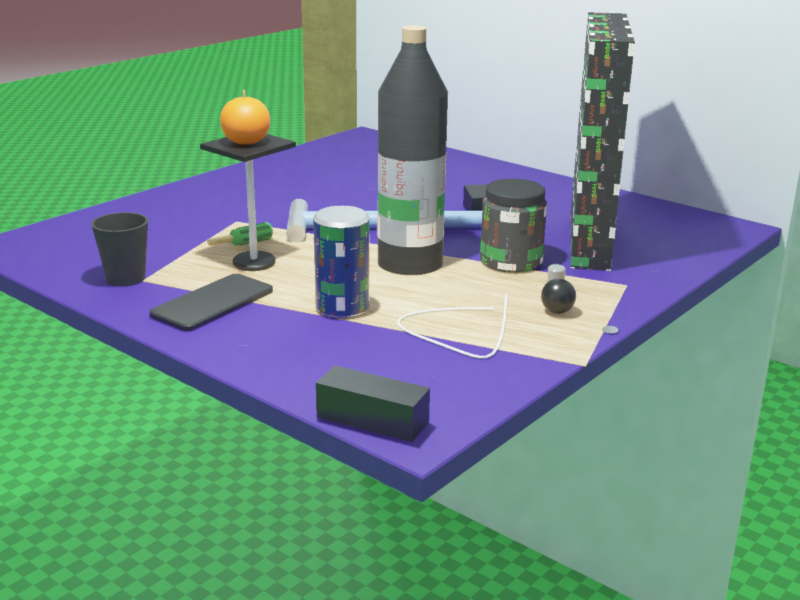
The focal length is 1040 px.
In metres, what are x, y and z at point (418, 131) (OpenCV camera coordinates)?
(0.023, -0.208, 1.278)

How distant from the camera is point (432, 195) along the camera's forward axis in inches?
52.03

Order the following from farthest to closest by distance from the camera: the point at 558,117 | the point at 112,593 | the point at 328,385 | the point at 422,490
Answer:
the point at 112,593
the point at 558,117
the point at 328,385
the point at 422,490

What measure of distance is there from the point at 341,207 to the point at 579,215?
327mm

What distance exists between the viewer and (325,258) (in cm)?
120.7

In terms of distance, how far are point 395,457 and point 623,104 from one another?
575mm

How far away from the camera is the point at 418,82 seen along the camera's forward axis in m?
1.263

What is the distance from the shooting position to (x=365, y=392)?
1003mm

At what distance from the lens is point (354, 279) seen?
3.994 feet

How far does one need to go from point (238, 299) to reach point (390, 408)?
348 millimetres

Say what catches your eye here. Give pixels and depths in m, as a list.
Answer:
- ball (558, 296): 1.233 m
- block (373, 403): 0.998 m

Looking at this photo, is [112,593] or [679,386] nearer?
[679,386]

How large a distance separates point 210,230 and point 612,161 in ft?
1.898

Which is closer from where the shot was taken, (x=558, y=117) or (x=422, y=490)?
(x=422, y=490)

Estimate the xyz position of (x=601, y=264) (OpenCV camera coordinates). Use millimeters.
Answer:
(268, -47, 1379)

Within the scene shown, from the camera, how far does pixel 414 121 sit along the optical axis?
127.3 centimetres

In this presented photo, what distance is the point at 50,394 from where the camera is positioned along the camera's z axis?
8.596 feet

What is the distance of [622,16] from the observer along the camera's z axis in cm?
141.4
